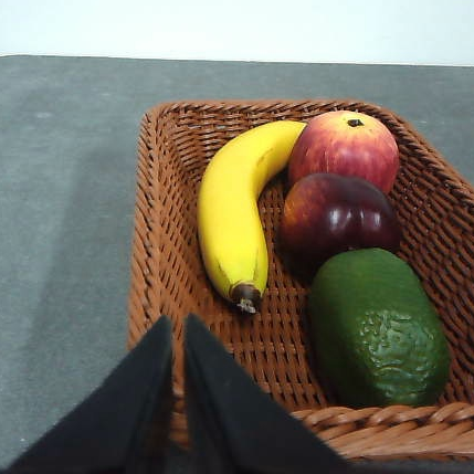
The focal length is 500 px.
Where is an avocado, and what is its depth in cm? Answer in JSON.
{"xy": [379, 328], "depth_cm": 20.8}
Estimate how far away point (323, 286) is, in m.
0.243
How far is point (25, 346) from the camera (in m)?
0.264
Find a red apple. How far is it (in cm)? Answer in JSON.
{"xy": [347, 147], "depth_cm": 31.4}
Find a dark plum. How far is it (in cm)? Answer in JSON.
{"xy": [336, 214], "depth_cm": 26.9}
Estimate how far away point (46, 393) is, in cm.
24.0
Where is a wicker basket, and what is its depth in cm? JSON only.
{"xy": [160, 231], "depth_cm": 25.5}
